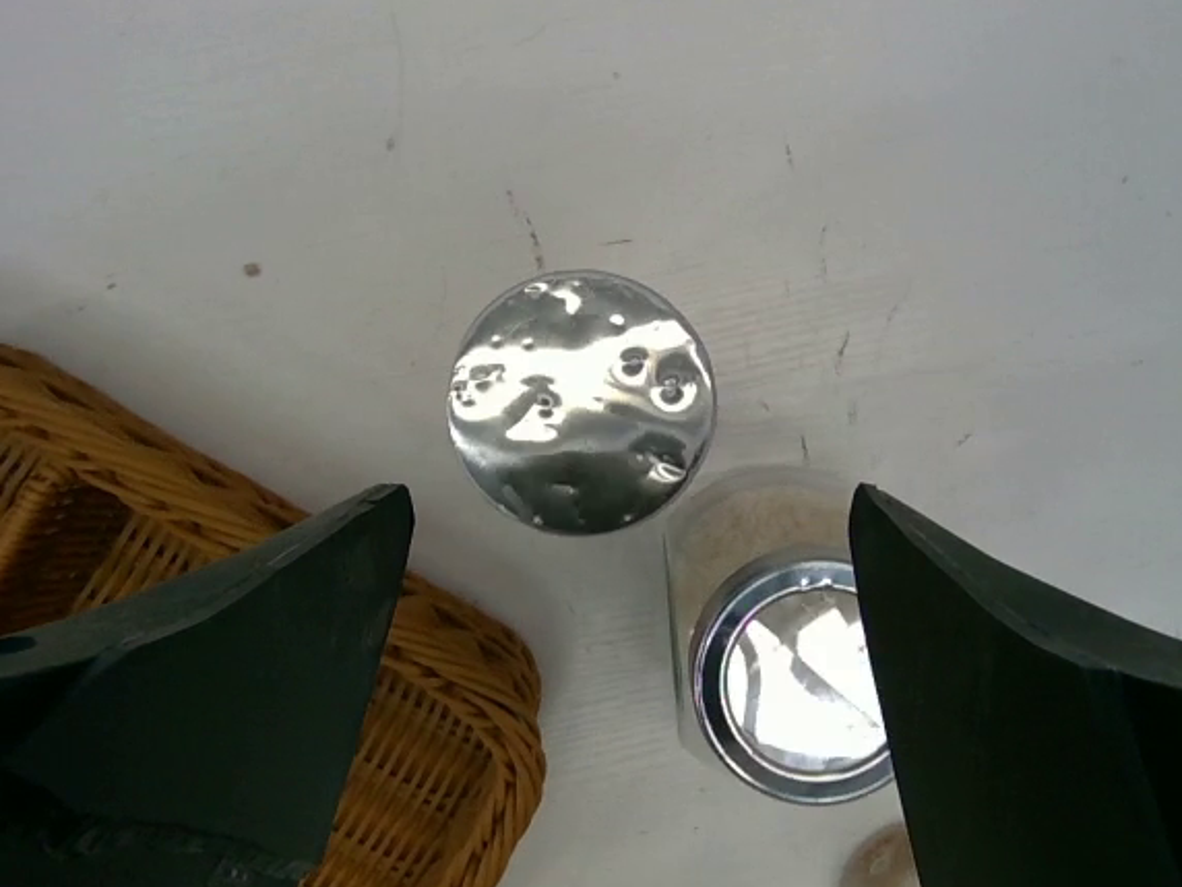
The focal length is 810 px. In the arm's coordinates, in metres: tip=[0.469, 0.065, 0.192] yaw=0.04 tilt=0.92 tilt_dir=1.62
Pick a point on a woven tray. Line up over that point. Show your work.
Woven tray: pixel (85, 528)
Spot straight below the gripper: (632, 499)
Error right in the image ≈ -0.201 m
Error up in the image ≈ -0.020 m
Image right, in the arm's axes = (cos(yaw), sin(yaw)) = (cos(0.04), sin(0.04)) = (0.999, 0.040)
Image up, in the arm's axes = (-sin(yaw), cos(yaw)) = (-0.040, 0.999)
Move = error right × image right + error up × image up = -0.201 × (0.999, 0.040) + (-0.020) × (-0.040, 0.999) = (-0.200, -0.028) m
New position = tip + move = (0.469, 0.065) + (-0.200, -0.028) = (0.269, 0.037) m
Length of the move = √((-0.200)² + (-0.028)²) = 0.202 m
Lined up already (within 0.02 m)? 0.202 ≥ 0.02, so no
